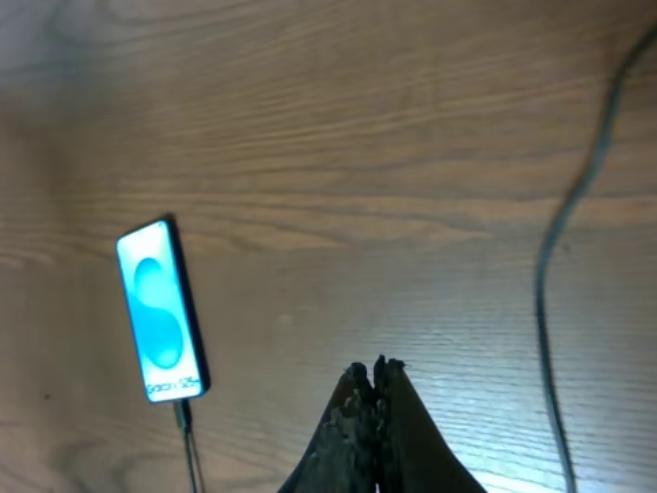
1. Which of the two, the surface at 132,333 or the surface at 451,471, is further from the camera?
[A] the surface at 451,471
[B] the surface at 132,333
B
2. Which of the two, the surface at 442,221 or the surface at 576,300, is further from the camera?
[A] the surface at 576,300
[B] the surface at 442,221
B
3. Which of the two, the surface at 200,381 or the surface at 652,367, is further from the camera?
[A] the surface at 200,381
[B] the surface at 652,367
A
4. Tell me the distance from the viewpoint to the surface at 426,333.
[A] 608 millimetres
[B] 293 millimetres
B
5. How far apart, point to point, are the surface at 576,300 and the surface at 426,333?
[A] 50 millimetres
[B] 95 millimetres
B
